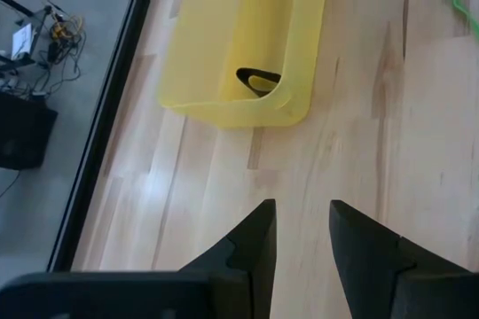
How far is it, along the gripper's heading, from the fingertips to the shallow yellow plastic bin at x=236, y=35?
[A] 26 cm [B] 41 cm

[A]

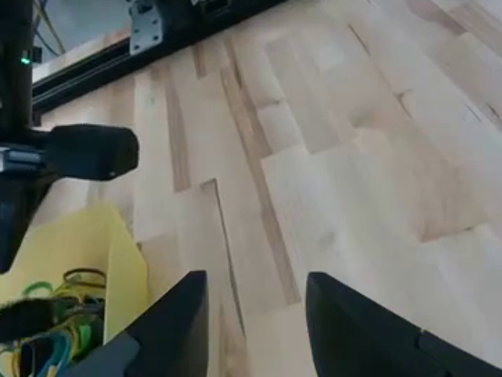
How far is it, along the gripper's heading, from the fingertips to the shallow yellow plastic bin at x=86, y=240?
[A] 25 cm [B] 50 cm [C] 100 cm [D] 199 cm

[A]

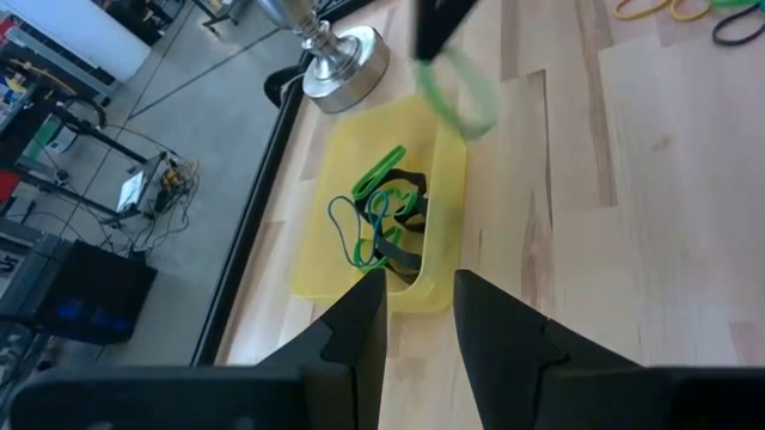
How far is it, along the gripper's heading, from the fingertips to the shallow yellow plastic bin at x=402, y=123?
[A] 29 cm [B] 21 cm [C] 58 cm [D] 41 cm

[A]

